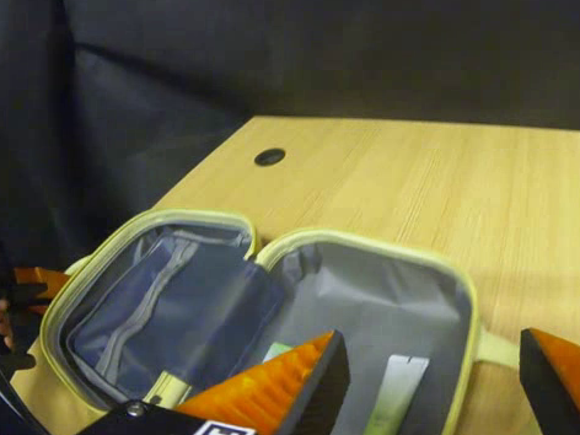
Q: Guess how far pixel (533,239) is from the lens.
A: 37.7 cm.
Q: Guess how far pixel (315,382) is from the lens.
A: 11.9 cm.
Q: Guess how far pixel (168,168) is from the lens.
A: 91.6 cm.
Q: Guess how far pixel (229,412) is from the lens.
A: 10.3 cm.
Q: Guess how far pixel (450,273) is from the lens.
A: 31.2 cm.
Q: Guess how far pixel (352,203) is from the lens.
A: 51.8 cm.
